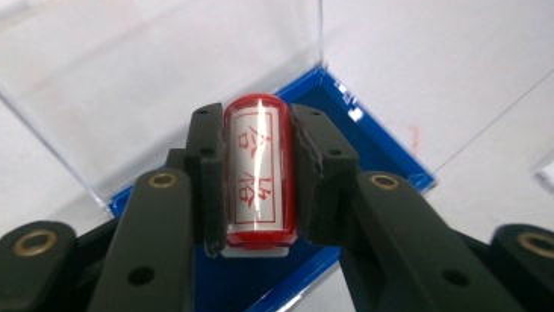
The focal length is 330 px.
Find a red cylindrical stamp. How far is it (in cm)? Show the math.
Position in the image: (258, 162)
Edges: (257, 94), (262, 248)
Span in pixels = √((262 - 257)² + (248 - 94)²) = 154 px
True span ≈ 4.9 cm
Depth = focal length · true span / span in pixels = 330 · 4.9 / 154 = 10.5 cm
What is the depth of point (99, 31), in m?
0.21
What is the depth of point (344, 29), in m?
0.21
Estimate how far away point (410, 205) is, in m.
0.07
